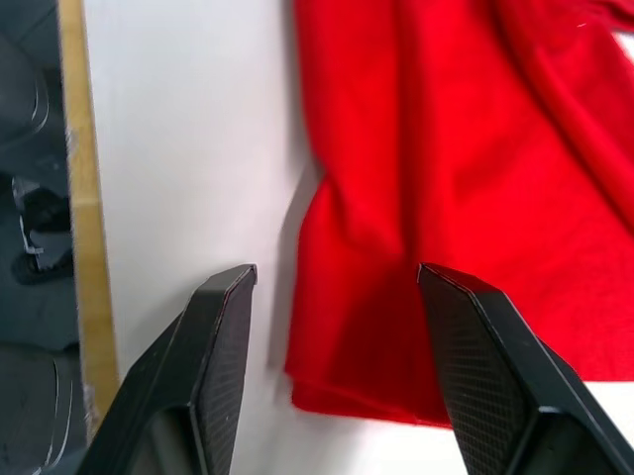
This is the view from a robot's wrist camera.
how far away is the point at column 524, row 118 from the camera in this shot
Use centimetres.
13 centimetres
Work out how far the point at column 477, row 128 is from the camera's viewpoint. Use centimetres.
13 centimetres
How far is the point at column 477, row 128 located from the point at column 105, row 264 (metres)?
0.12 metres
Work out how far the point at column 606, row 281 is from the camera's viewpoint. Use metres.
0.12 metres
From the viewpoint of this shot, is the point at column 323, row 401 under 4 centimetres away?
no
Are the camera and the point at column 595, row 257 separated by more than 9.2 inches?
no
